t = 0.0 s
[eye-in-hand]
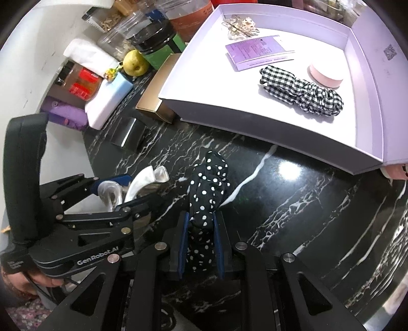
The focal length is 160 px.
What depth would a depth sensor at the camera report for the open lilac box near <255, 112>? roughly 10.6cm
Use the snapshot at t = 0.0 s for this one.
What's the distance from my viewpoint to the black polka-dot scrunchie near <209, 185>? roughly 11.4cm
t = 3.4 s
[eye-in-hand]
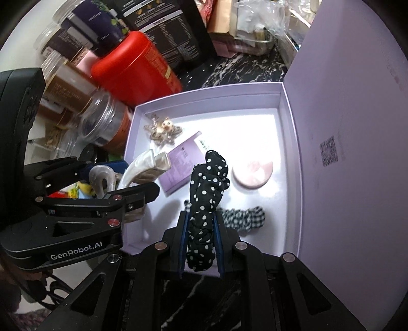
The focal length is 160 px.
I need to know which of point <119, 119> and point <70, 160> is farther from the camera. point <119, 119>
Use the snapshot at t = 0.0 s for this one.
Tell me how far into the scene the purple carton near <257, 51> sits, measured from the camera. roughly 14.9cm
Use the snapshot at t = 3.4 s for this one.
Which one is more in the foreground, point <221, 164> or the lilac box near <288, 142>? point <221, 164>
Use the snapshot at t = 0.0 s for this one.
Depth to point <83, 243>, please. roughly 7.9cm
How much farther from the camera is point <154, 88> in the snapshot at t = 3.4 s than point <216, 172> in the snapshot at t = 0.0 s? 8.6cm
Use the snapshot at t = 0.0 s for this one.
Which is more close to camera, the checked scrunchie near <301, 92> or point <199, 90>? the checked scrunchie near <301, 92>
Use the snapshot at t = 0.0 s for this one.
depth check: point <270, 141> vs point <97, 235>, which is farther point <270, 141>
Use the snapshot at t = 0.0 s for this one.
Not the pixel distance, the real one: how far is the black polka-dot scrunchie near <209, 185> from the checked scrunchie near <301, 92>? roughly 12.9cm
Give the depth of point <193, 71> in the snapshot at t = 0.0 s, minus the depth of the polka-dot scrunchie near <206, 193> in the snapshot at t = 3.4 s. 5.6cm
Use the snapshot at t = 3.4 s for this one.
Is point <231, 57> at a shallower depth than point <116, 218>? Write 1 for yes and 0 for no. 0
